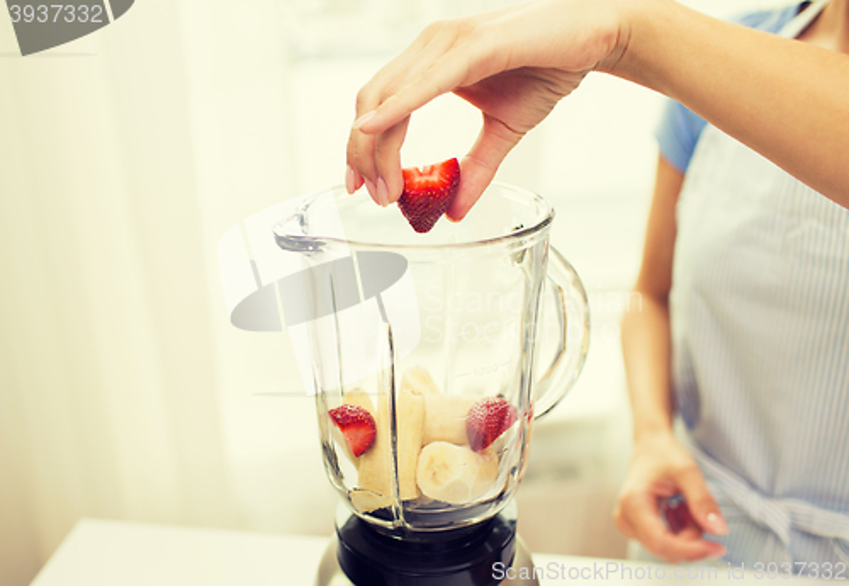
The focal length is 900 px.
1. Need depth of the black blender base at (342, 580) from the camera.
About 21 inches.
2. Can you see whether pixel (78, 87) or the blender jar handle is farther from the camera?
Pixel (78, 87).
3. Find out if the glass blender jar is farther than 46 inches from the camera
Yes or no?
No.
